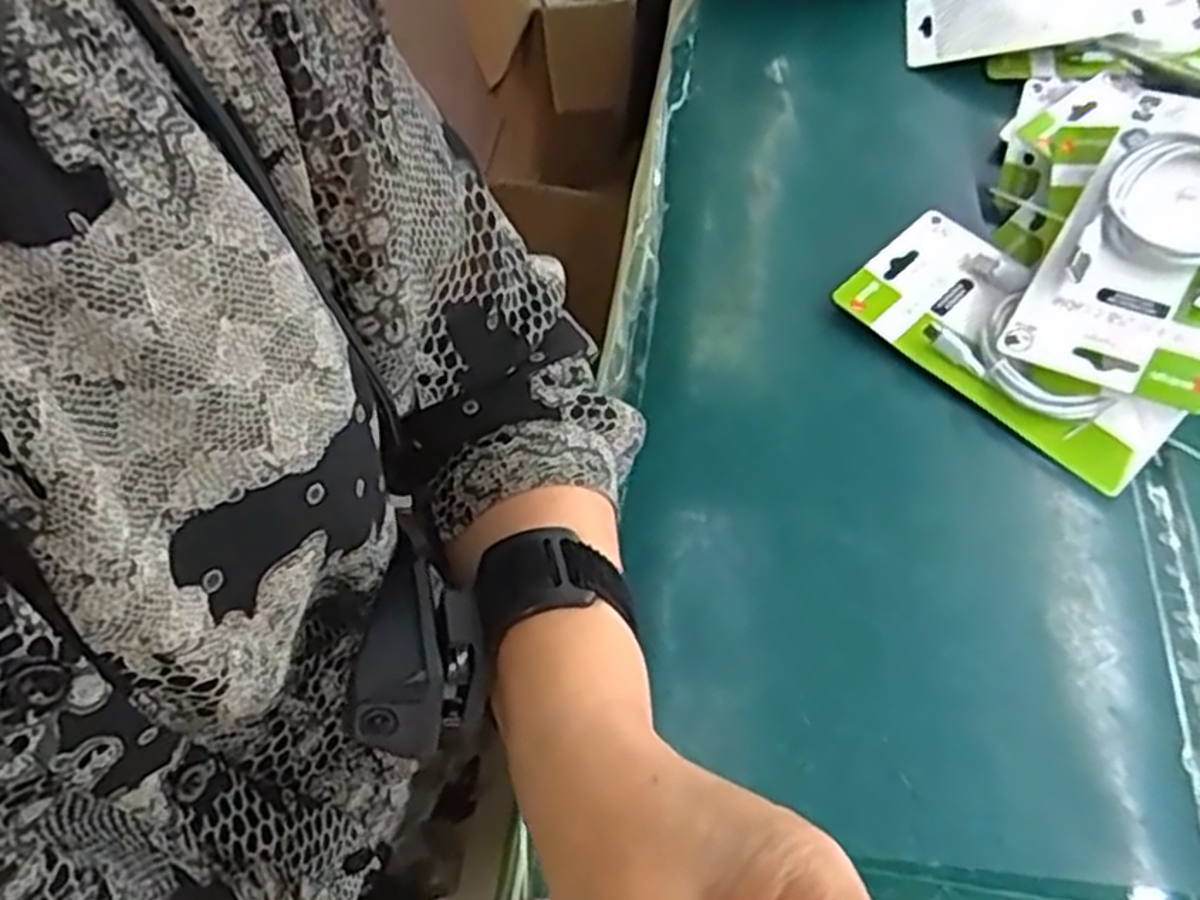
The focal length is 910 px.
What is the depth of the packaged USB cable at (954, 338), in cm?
50.2
